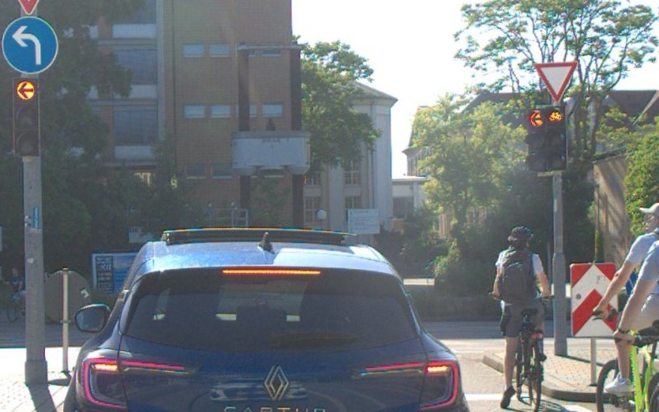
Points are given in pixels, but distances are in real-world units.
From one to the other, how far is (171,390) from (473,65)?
227ft

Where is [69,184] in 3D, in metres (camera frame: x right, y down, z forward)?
(-12.84, -1.05, 62.48)

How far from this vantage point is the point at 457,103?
73589mm

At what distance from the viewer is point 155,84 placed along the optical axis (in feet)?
261

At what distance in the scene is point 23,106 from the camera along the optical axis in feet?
176

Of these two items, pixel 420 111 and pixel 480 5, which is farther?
pixel 420 111

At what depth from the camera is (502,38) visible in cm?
7144

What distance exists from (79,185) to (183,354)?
59.7 meters

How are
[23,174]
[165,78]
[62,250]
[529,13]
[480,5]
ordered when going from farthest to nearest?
[165,78], [529,13], [480,5], [62,250], [23,174]

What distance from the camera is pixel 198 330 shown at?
4922mm

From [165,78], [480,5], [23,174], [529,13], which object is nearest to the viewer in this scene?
[23,174]

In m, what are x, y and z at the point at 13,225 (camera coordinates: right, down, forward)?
(-13.14, 0.74, 52.33)

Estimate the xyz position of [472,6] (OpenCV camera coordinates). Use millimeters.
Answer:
(7574, -10144, 68897)

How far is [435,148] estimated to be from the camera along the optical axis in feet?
262

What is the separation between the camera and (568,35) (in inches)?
2819

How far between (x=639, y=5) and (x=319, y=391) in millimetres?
69126

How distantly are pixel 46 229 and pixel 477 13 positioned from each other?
2869cm

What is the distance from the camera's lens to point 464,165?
76749 mm

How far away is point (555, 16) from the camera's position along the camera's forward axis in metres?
68.6

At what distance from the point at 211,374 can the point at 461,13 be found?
65462mm

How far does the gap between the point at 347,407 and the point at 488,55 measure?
68844 millimetres

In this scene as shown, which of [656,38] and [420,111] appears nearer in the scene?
[656,38]

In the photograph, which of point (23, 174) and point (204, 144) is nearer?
point (23, 174)
